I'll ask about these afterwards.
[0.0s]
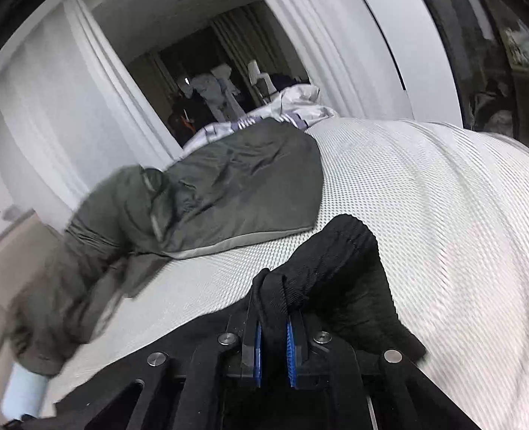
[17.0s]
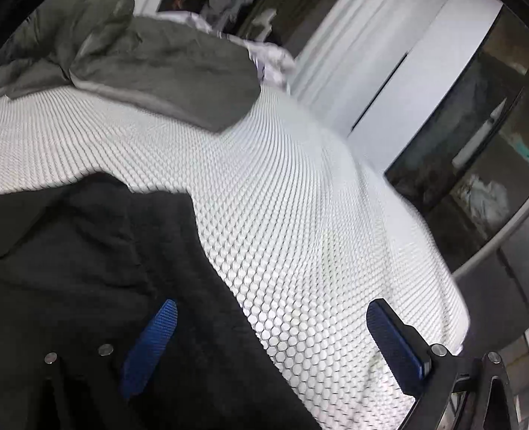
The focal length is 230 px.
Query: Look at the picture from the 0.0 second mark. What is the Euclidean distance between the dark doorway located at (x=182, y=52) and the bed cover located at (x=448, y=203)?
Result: 4.59 m.
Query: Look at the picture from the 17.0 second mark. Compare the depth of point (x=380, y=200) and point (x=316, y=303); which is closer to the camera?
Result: Point (x=316, y=303).
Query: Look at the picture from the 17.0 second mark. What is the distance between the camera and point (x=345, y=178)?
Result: 0.47 m.
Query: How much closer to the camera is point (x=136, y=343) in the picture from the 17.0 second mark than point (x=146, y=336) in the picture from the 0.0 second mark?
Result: 0.36 m.
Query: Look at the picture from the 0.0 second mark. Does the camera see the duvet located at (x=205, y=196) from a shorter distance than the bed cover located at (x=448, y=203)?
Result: No.
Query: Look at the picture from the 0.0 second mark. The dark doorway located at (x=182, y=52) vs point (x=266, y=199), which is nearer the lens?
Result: Point (x=266, y=199).
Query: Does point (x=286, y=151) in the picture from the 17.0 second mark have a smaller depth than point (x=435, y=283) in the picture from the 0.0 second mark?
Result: No.
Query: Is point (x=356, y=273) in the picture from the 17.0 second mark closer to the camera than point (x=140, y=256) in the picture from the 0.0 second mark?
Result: Yes.
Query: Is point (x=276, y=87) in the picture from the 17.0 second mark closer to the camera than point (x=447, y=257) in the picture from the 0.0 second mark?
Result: No.
